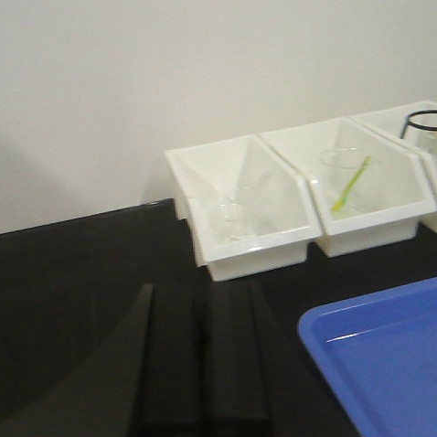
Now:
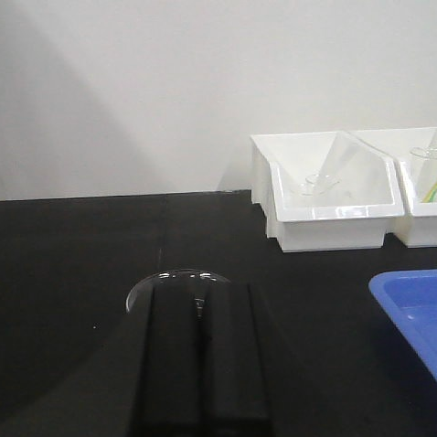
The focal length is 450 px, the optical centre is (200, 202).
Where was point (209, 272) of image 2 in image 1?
hidden
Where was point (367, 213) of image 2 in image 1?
[287, 239]
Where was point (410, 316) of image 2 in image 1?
[332, 350]
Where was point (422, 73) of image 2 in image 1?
[325, 64]
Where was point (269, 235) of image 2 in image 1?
[199, 264]
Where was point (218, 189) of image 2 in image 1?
[141, 202]
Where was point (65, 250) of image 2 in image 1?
out of view
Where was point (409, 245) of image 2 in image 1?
[329, 255]
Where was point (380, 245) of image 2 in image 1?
[304, 259]
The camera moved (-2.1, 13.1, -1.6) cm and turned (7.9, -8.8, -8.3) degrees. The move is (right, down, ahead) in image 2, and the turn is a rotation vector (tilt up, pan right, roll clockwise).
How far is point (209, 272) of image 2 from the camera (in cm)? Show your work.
In image 1: hidden, so can't triangulate
Estimated depth: about 54.8 cm
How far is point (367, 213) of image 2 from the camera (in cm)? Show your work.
In image 1: (287, 239)
Lens distortion: small
Without the rotation = (287, 239) rotated by (-7.9, 8.8, 8.3) degrees = (353, 324)
Shift in y = 324 - 213 = 111 px
Pixels from centre = 324 - 202 = 122 px
Depth = (focal length * move down - pixels from centre * move ahead) / shift = (450 * 13.1 - 122 * (-1.6)) / 111 = (5895 - (-195.2)) / 111 = 6090.2 / 111 = 54.9 cm
